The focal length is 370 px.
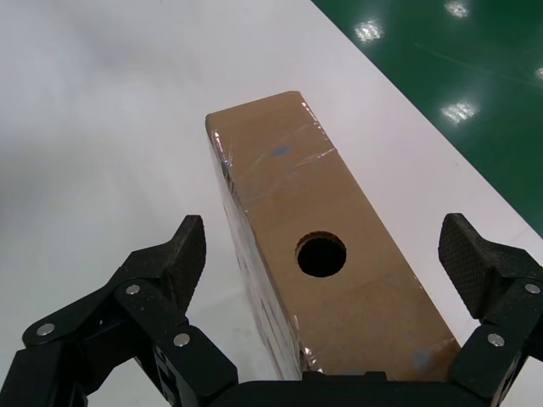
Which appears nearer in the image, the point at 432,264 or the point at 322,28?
the point at 432,264

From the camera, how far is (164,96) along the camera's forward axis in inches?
20.36

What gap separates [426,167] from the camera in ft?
1.388

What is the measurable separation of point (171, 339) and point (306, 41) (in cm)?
55.1

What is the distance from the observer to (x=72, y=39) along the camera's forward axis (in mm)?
595

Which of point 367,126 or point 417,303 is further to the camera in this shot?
point 367,126

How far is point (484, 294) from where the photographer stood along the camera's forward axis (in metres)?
0.112

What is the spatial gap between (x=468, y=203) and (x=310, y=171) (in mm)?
313

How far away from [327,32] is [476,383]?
1.905ft

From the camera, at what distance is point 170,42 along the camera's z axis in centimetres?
57.5

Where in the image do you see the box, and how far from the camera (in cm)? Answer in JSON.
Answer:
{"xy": [321, 245], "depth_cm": 14.4}

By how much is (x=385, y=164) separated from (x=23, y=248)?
41.2 centimetres

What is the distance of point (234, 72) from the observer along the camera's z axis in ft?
1.747

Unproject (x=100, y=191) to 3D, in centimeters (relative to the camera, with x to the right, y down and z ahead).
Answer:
(-19.8, -1.4, 44.6)

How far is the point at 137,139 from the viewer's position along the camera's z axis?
1.581 ft

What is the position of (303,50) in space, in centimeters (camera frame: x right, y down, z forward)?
(4.8, -22.7, 54.7)

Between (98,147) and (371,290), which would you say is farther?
(98,147)

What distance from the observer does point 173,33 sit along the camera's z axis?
586 mm
